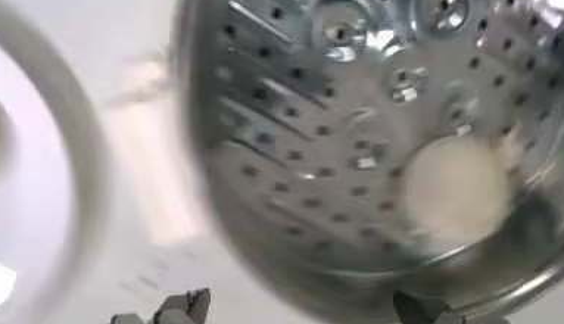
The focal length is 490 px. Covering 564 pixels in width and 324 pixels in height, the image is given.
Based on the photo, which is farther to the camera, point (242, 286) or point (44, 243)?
point (242, 286)

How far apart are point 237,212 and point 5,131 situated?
213 millimetres

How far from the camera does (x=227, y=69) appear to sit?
11.72 inches

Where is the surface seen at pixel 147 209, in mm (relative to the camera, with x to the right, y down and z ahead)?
(-72, 26, 260)

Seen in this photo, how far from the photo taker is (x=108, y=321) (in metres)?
0.462

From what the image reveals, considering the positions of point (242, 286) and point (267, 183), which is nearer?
point (267, 183)

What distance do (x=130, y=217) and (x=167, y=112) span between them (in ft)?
0.754

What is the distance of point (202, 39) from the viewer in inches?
11.40

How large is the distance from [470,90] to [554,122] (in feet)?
0.238

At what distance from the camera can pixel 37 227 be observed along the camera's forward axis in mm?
411

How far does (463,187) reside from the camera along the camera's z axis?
12.28 inches

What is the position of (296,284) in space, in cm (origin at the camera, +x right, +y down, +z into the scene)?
(0.8, 6.9, 27.2)

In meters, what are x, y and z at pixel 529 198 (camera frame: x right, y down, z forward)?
(0.174, 0.026, 0.342)

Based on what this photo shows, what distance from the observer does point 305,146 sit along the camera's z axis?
1.056ft

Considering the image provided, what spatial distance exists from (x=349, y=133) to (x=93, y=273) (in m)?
0.280

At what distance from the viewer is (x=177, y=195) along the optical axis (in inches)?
10.12

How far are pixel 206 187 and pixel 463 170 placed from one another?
168mm

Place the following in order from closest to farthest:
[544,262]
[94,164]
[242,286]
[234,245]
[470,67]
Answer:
[234,245] → [544,262] → [470,67] → [94,164] → [242,286]

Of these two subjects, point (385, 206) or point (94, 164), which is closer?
point (385, 206)

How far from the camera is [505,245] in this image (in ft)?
1.057

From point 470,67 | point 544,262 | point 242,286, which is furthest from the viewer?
point 242,286

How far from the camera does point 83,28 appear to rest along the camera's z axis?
403mm

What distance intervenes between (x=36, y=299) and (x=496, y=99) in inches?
16.14
